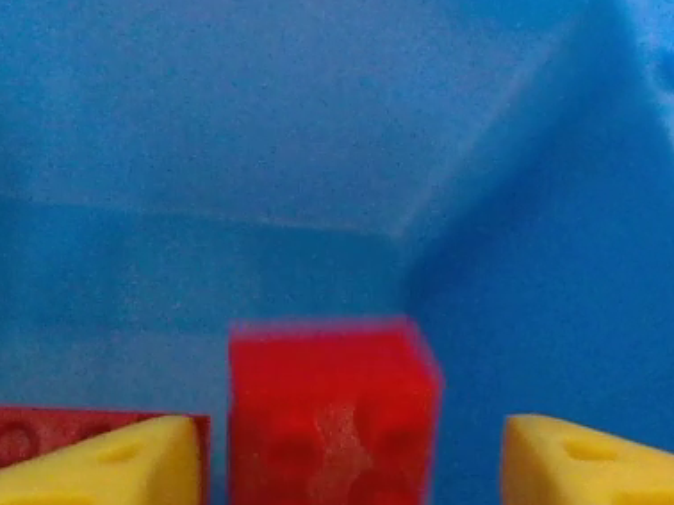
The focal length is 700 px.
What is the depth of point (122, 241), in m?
0.185
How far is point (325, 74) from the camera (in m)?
0.152
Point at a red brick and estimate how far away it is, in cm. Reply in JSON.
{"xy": [334, 448], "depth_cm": 8.5}
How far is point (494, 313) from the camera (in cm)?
16.5
